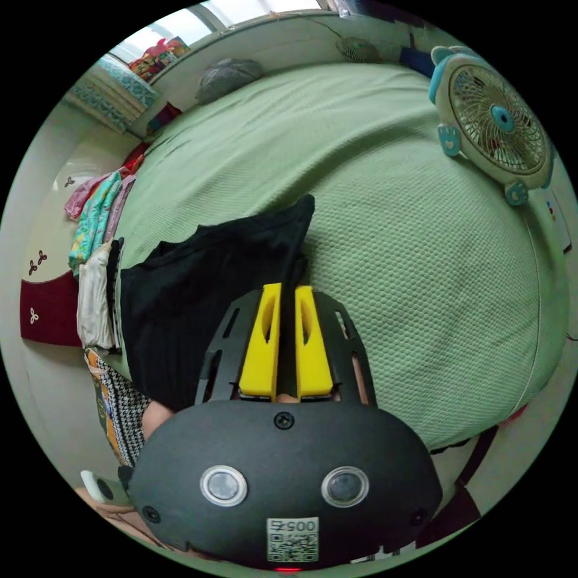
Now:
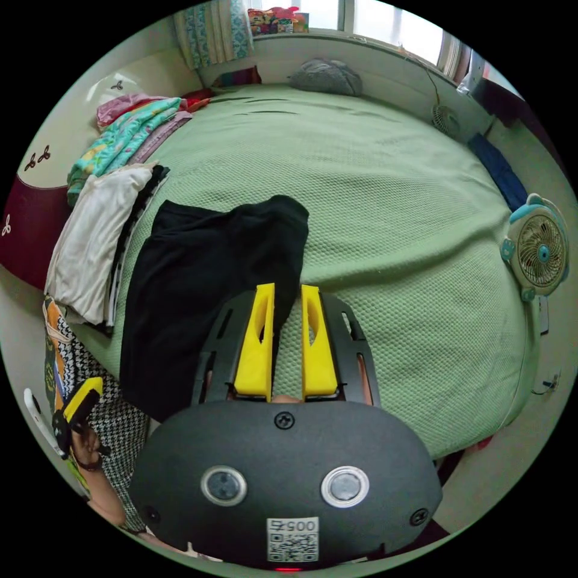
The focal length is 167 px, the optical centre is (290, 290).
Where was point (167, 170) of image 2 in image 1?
[122, 239]
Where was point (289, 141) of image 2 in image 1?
[175, 179]
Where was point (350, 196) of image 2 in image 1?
[197, 206]
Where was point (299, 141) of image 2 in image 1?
[180, 174]
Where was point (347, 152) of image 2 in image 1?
[209, 160]
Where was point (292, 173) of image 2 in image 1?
[169, 211]
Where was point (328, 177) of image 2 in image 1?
[186, 199]
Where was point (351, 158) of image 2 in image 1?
[209, 165]
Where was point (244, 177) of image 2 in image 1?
[149, 230]
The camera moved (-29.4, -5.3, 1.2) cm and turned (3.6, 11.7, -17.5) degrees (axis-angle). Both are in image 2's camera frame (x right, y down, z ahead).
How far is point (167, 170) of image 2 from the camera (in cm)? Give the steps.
Same point in image 1: (122, 239)
Lens distortion: too large to triangulate
Estimated depth ≈ 28.2 cm
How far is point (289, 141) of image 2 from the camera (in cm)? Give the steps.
Same point in image 1: (175, 179)
Lens distortion: too large to triangulate
Estimated depth ≈ 30.4 cm
